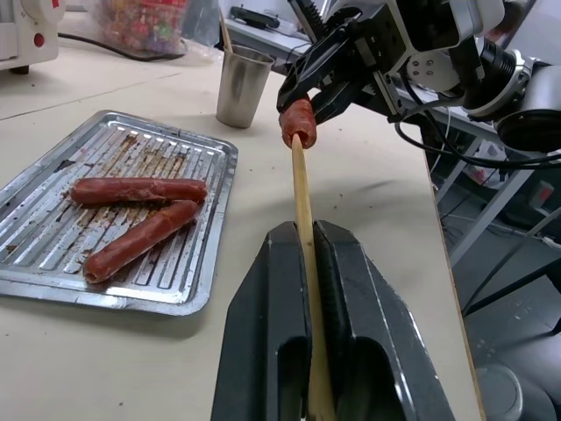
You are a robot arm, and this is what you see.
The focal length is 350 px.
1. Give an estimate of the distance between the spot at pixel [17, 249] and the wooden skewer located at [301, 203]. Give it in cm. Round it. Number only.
18
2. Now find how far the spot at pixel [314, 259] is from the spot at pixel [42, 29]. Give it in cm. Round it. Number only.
42
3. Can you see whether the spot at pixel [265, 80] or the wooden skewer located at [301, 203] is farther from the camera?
spot at pixel [265, 80]
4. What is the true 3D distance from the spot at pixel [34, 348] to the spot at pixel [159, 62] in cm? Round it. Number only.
52
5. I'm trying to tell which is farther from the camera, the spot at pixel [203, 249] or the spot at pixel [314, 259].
spot at pixel [203, 249]
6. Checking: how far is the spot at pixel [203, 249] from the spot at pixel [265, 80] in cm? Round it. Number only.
26
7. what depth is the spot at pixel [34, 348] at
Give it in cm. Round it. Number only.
16
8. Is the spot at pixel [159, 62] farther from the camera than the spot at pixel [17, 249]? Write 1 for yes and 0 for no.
1
